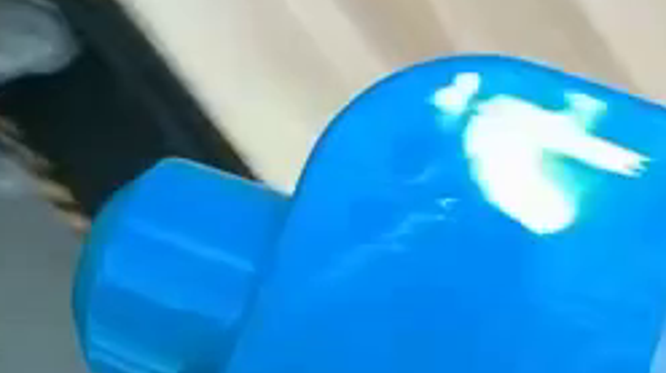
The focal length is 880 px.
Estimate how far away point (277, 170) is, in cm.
37.0
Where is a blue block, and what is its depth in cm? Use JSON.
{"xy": [428, 352], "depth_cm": 8.2}
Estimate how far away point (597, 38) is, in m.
0.32
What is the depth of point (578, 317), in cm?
8.2
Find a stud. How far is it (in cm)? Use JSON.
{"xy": [165, 277], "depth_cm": 8.8}
